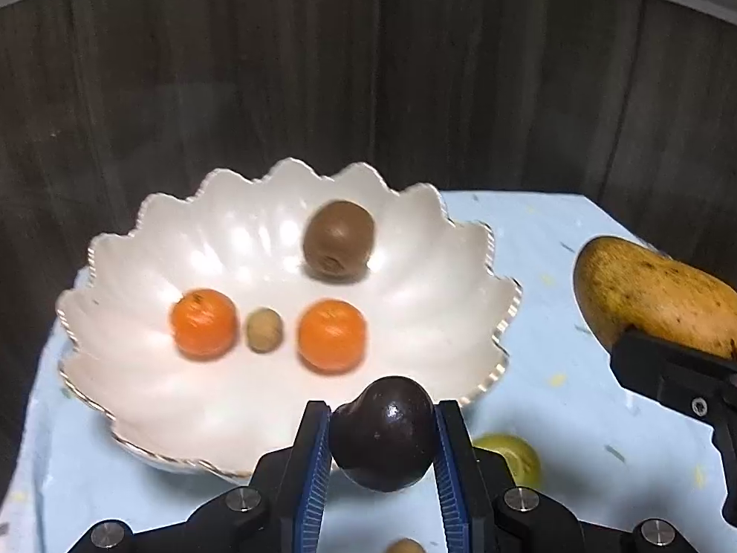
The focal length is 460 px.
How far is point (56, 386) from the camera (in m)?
0.256
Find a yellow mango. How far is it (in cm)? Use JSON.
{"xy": [662, 295], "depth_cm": 12.4}
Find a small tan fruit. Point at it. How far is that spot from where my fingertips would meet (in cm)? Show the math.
Where the fingertips would meet: at (379, 417), depth ≈ 13.1 cm
Small tan fruit: at (264, 330), depth ≈ 28.6 cm
Forward = object depth - fingertip depth = 28.6 - 13.1 = 15.5 cm
Right of the fingertips ≈ -7.4 cm
Down from the fingertips ≈ -1.4 cm
Straight-line distance = √(forward² + right² + down²) = √(15.5² + (-7.4)² + (-1.4)²) = 17.2 cm
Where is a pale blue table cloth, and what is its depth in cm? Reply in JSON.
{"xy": [595, 462], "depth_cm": 24.5}
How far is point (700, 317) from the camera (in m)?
0.116
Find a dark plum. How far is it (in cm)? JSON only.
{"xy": [383, 440], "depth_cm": 10.5}
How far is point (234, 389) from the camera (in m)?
0.271
